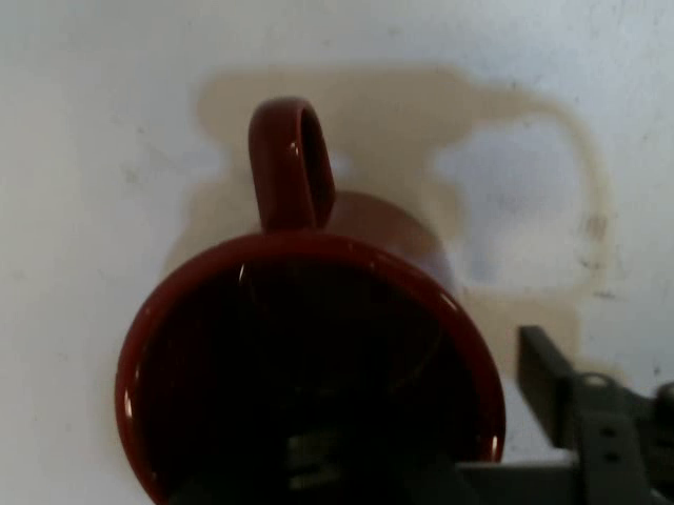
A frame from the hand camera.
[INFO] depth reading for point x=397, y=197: 23 cm
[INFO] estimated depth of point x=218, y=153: 23 cm
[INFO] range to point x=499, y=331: 24 cm
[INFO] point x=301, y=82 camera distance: 22 cm
